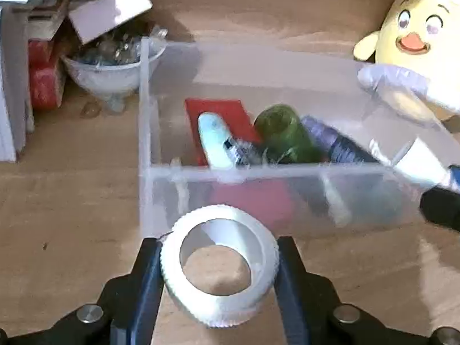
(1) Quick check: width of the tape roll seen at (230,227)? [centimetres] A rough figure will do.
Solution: 4 centimetres.
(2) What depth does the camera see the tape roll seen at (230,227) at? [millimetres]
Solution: 117 millimetres.
